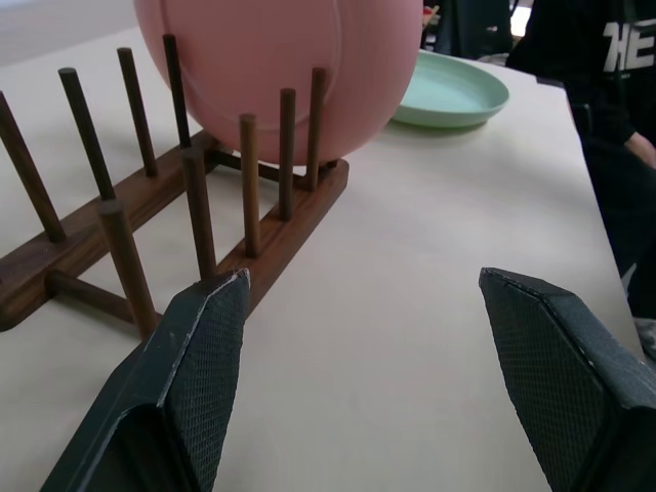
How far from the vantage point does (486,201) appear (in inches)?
12.08

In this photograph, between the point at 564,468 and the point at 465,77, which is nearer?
the point at 564,468

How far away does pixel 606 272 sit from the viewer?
0.26 meters

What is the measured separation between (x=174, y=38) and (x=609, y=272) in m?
0.31

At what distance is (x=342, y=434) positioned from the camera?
161 millimetres

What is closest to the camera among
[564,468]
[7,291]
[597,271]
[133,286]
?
[564,468]

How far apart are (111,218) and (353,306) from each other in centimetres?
13.2

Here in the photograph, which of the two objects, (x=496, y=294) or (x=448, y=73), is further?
(x=448, y=73)

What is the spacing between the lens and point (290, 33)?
21.5 cm

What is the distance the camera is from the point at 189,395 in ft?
0.21

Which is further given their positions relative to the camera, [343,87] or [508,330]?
[343,87]

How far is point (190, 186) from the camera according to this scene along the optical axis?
148 millimetres

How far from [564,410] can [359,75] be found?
0.19 m

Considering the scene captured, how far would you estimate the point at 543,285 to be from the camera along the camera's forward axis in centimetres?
8.3

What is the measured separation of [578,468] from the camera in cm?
6.4

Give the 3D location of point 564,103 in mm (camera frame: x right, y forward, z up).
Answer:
(295, 498, 184)

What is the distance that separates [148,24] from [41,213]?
13.5cm

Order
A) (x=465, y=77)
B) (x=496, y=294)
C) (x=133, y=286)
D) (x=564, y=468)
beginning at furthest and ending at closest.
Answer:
(x=465, y=77), (x=133, y=286), (x=496, y=294), (x=564, y=468)

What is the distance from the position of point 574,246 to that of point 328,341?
0.19 m

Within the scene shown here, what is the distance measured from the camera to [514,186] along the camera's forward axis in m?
0.33

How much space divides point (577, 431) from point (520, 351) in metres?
0.02

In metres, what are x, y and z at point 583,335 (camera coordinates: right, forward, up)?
(0.042, 0.066, -0.014)

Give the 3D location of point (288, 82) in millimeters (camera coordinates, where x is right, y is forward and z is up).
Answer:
(-23, 234, 97)
